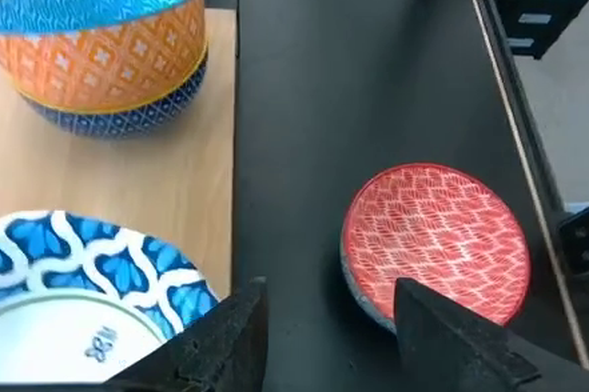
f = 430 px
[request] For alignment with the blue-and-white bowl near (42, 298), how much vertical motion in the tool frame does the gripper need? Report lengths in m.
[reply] Down 0.06 m
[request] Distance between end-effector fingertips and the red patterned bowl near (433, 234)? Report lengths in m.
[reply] ~0.23 m
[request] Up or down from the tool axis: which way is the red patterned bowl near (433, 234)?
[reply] Down
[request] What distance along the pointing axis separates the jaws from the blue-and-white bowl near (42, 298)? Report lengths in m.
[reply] ~0.09 m
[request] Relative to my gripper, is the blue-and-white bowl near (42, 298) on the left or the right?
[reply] Left
